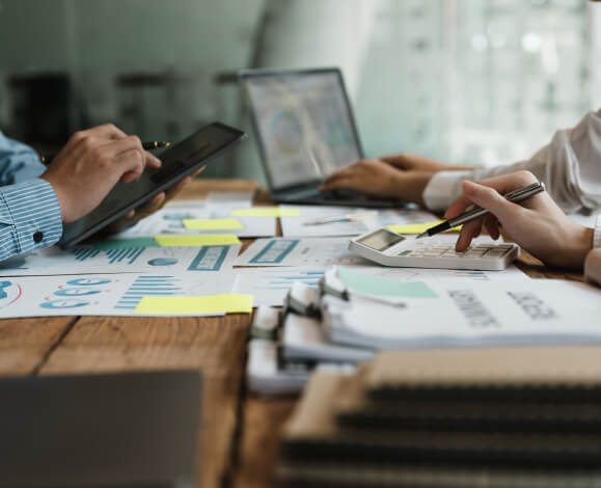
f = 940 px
(1) Next: overall length of the black tablet located at (154, 179). (Unit: inches)
Solution: 9.4 inches.
(2) Compute the norm of the vector from the stylus pen located at (144, 145) to the laptop located at (303, 132). (Unit: inches)
Solution: ~16.0 inches
(3) In this picture, how far from the camera is the black tablet located at (154, 179)? (Unit: inches)
Solution: Around 41.9 inches.
